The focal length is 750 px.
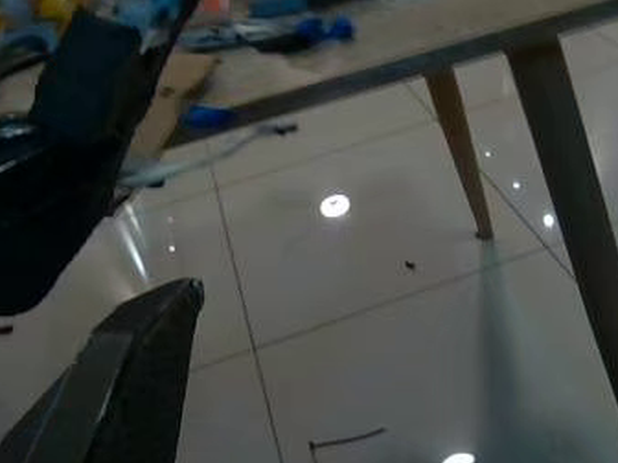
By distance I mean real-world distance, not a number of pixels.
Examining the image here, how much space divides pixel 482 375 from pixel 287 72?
741 millimetres

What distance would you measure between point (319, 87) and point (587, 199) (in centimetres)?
29.5

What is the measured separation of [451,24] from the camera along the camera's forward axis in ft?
1.58

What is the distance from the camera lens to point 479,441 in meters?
1.02

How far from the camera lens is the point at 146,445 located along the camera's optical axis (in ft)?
0.29

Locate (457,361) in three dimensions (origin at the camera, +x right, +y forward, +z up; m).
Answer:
(0.225, 1.133, -0.196)

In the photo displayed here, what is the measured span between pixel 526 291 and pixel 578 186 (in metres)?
0.60

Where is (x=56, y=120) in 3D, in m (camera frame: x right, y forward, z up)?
(-0.061, 0.186, 0.027)

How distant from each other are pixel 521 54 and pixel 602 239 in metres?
0.19

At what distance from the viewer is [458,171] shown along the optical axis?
3.976 ft

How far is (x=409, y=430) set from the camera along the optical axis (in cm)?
106.2

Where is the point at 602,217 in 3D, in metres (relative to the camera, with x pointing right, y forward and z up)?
(0.260, 0.648, 0.012)

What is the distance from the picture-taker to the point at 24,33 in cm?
61.7

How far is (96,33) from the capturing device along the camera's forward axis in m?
0.19

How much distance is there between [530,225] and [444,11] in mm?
887

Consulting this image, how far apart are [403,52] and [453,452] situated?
69.9cm

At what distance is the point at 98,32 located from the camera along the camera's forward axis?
0.630 feet

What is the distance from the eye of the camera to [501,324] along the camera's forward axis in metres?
1.17
